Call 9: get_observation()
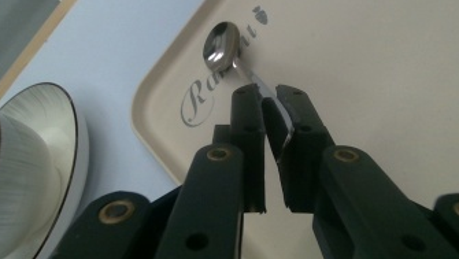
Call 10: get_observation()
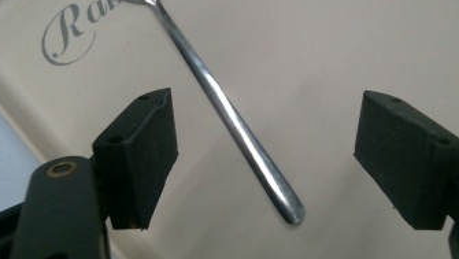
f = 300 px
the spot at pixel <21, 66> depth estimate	15.6 centimetres
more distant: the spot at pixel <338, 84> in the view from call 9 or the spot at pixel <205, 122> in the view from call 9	the spot at pixel <205, 122> in the view from call 9
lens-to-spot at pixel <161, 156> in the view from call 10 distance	9.5 centimetres
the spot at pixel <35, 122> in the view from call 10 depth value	14.6 centimetres
